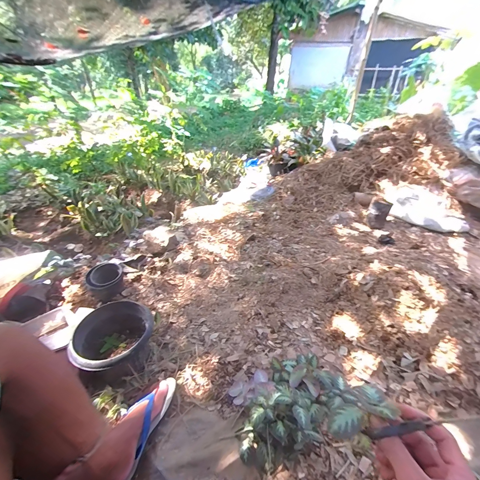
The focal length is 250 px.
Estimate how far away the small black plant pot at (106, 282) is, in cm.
111.7
